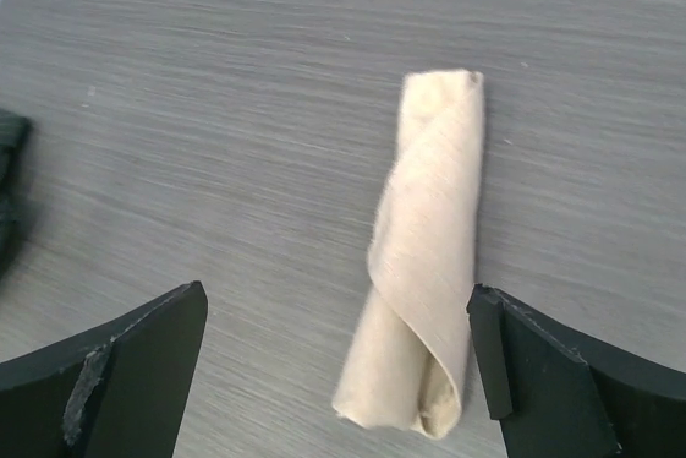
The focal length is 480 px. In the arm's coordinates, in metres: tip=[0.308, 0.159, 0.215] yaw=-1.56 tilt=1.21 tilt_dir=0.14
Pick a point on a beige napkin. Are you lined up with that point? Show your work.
Beige napkin: at (406, 365)
Going straight down, the gripper lands at: (426, 347)
Error right in the picture ≈ -0.015 m
Error up in the picture ≈ -0.010 m
Picture right, in the arm's axes = (cos(yaw), sin(yaw)) = (cos(-1.56), sin(-1.56)) = (0.011, -1.000)
Picture up, in the arm's axes = (-sin(yaw), cos(yaw)) = (1.000, 0.011)
Move = error right * picture right + error up * picture up = -0.015 * (0.011, -1.000) + (-0.010) * (1.000, 0.011) = (-0.010, 0.015) m
New position = tip + move = (0.308, 0.159) + (-0.010, 0.015) = (0.298, 0.174) m
Length of the move = sqrt((-0.010)^2 + 0.015^2) = 0.018 m
Lined up (within 0.02 m)? 0.018 < 0.02, so yes
